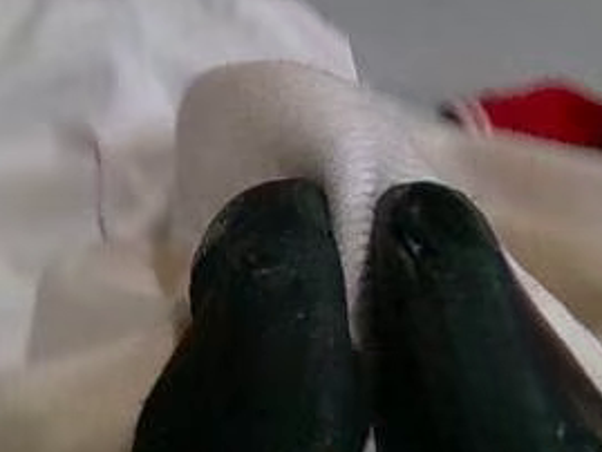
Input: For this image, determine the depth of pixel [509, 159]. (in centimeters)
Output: It's 21.4 cm away.
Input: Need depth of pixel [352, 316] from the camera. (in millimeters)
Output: The depth is 82 mm.
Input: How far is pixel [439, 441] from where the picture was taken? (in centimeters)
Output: Its depth is about 6.6 cm.
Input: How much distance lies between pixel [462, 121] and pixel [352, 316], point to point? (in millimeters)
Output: I'd say 227 mm.
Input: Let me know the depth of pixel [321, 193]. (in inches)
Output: Its depth is about 3.7 in.
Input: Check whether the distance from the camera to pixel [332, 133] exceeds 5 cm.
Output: Yes
